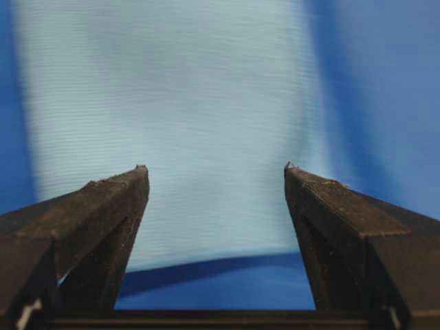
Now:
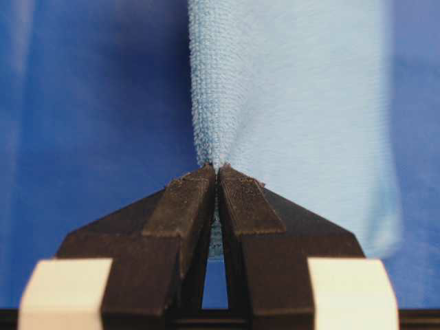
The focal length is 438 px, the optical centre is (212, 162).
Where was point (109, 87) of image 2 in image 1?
out of view
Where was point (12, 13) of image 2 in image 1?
out of view
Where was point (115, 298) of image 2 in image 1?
on the gripper
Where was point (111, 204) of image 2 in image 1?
out of view
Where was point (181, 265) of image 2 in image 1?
on the gripper
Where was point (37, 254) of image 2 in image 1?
out of view
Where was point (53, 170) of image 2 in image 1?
out of view
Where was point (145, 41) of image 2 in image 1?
out of view
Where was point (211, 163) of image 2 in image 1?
moved
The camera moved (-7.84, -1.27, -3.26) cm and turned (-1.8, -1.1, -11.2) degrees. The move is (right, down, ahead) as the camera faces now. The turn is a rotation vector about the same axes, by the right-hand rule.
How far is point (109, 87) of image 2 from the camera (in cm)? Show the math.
In image 1: out of view, so can't triangulate
Depth by eye ≈ 25.8 cm
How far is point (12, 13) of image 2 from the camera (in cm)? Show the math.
In image 1: out of view, so can't triangulate
Depth by eye ≈ 27.1 cm
